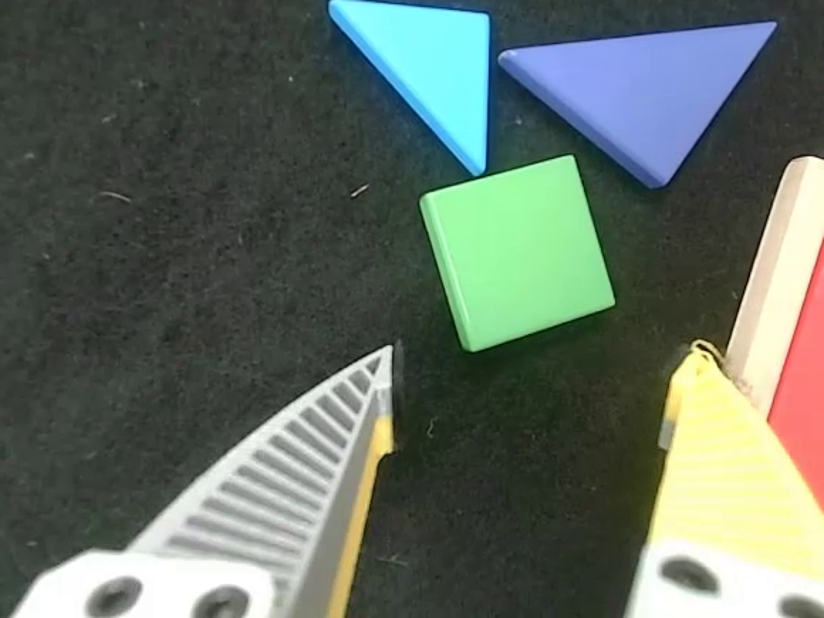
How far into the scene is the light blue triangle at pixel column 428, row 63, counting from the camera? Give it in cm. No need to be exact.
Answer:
14 centimeters.
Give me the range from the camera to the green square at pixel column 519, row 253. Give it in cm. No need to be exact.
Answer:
14 centimeters.
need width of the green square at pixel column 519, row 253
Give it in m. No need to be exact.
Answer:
0.04 meters.
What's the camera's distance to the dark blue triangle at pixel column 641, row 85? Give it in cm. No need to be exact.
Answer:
14 centimeters.
